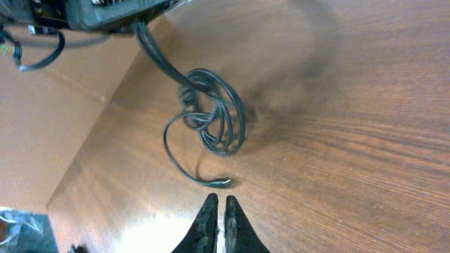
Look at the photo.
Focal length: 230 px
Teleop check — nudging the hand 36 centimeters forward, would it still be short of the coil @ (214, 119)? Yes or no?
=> no
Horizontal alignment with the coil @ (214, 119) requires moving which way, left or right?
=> left
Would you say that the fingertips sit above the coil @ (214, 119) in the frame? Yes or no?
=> no
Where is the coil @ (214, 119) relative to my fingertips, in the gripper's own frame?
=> left 1.6 centimeters, down 8.1 centimeters, forward 28.6 centimeters
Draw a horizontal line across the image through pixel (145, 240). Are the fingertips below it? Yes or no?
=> no
